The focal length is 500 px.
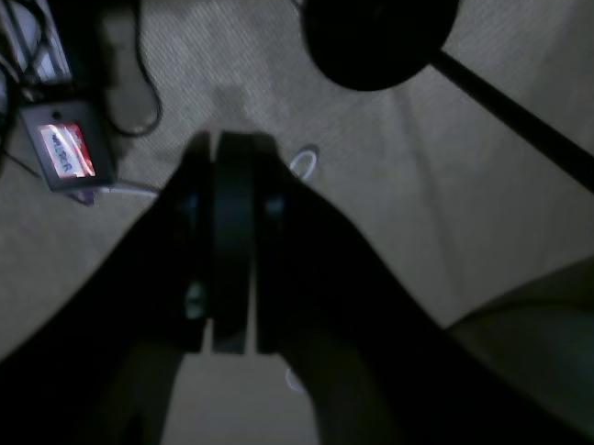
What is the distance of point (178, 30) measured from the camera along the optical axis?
669mm

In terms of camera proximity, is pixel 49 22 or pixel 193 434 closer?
pixel 49 22

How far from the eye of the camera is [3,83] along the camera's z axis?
0.645m

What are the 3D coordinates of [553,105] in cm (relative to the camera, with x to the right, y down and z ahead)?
(41.7, -19.2, 87.7)

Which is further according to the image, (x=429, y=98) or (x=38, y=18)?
(x=429, y=98)

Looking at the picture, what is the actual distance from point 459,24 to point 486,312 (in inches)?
26.91

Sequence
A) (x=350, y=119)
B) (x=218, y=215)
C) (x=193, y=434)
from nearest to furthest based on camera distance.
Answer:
(x=218, y=215)
(x=350, y=119)
(x=193, y=434)

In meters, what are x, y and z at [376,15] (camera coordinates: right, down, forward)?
(0.107, -0.285, 0.702)

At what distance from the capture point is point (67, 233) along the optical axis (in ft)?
2.725

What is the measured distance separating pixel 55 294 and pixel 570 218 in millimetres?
1012

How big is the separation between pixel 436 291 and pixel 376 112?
1.531 feet

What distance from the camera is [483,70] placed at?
0.805 metres

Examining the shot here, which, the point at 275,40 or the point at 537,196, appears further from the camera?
the point at 537,196

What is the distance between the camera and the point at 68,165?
0.652m

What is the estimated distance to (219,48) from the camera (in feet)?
2.285

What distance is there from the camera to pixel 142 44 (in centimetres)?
66.9

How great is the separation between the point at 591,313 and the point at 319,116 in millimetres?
834

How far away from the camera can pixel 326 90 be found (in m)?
0.771

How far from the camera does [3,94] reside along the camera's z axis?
25.76 inches

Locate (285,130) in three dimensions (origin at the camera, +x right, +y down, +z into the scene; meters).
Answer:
(-0.020, -0.145, 0.797)

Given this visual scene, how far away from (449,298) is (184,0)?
81.6 cm

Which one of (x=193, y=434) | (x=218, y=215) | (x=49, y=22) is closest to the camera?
(x=218, y=215)

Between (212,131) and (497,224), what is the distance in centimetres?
59.3
